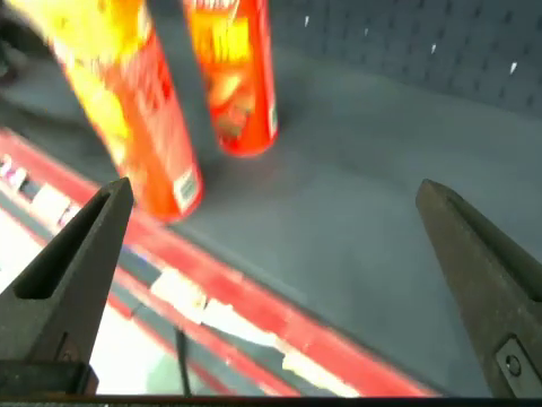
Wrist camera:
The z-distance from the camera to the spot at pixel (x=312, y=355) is 27 centimetres.
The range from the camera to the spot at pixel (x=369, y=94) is 42 centimetres.
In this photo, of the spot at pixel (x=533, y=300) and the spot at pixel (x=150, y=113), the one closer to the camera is the spot at pixel (x=533, y=300).
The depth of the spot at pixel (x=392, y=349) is 25 centimetres.
